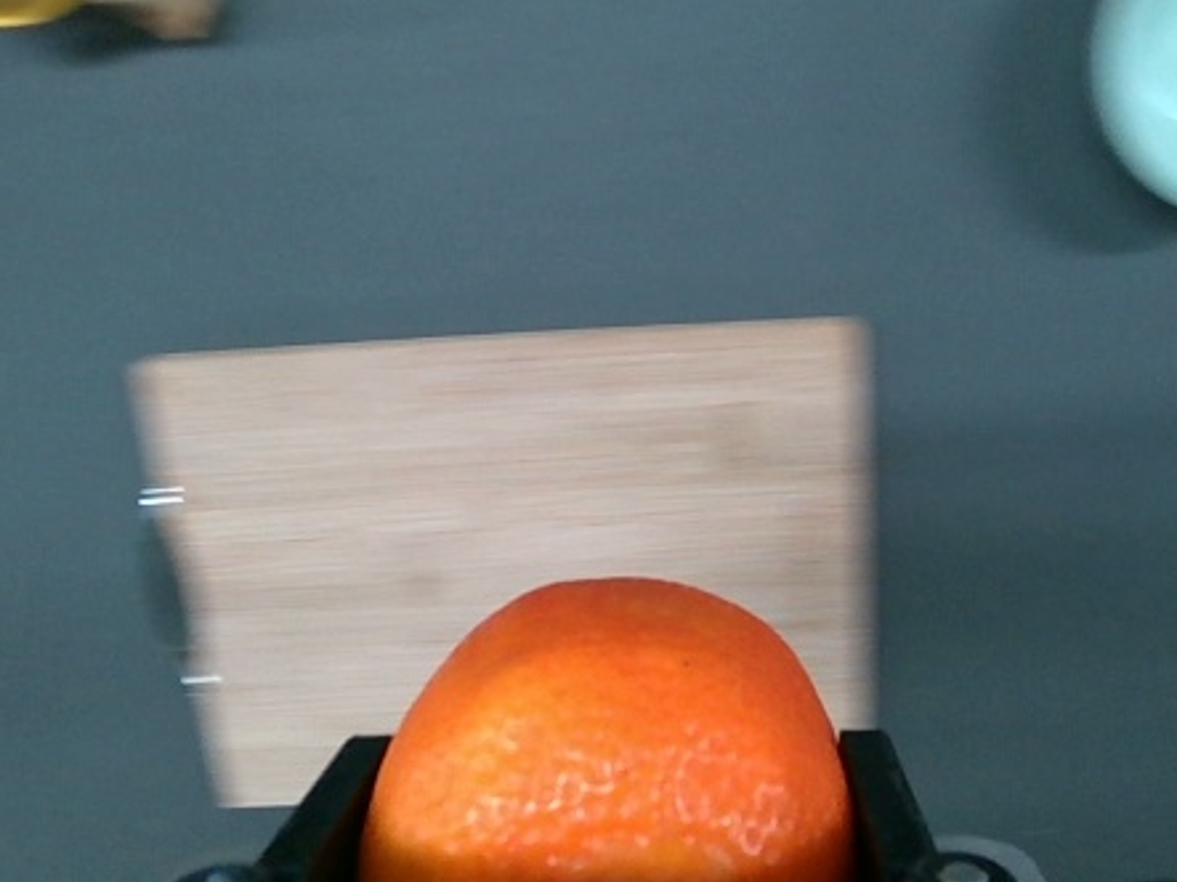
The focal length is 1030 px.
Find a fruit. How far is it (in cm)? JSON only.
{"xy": [609, 851], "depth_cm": 11.5}
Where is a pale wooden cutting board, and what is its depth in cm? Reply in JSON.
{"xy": [378, 492], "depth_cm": 48.9}
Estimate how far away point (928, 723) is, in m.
0.535
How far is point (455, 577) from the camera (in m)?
0.500
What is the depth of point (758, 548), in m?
0.495
